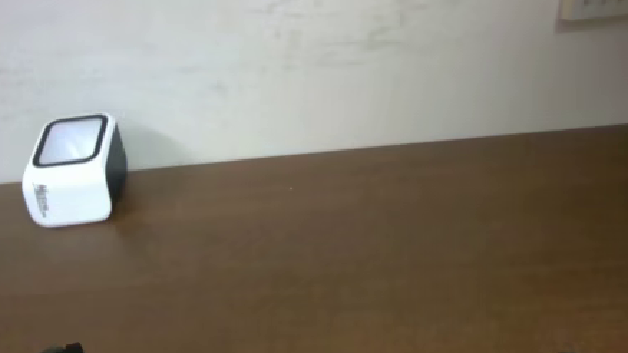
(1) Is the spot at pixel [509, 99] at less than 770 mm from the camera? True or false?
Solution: true
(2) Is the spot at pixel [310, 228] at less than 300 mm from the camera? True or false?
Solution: false
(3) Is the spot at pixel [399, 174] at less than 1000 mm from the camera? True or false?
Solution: true
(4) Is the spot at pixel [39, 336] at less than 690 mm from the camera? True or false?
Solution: true
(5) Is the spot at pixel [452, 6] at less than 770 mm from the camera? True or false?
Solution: true
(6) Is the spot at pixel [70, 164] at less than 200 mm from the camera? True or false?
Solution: false
